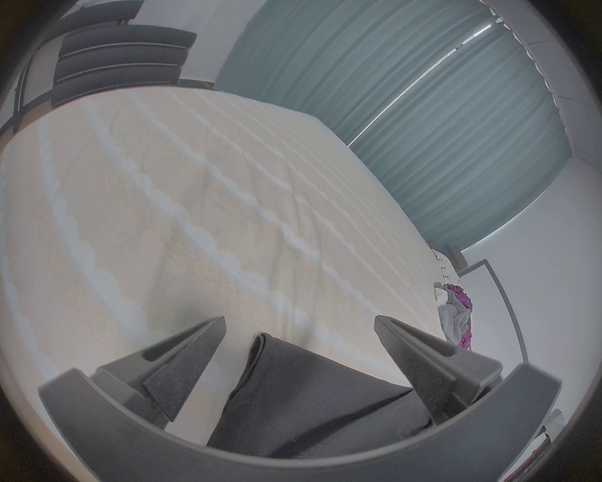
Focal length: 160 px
Determine whether the point at [359, 133] is located at a distance greater than 60 centimeters from the camera. True or false? -> True.
Checking: how far is the point at [359, 133] from the point at [263, 177]? -> 132.1 centimeters.
Which is closer to where the photo was taken from, the point at [345, 326] or the point at [228, 288]? -> The point at [228, 288].
Which is the far one, the point at [381, 282] or the point at [280, 222]? -> The point at [381, 282].
Is the point at [319, 364] farther from the camera than the point at [263, 177], or is it the other way around? -> The point at [263, 177].
Q: distance between the point at [345, 326] and the point at [228, 288]? -> 13.6 centimeters.
Next, the distance between the point at [381, 282] and the point at [280, 222]. -> 21.9 centimeters.
